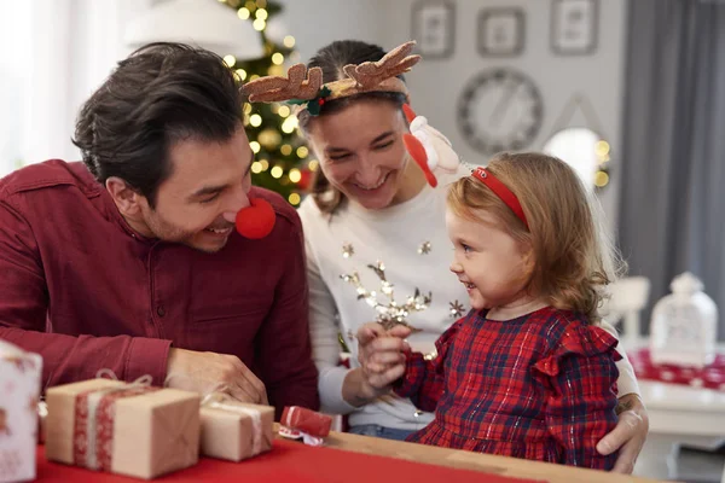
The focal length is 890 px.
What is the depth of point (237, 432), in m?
1.084
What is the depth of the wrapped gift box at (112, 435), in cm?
102.1
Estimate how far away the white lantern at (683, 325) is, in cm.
343.6
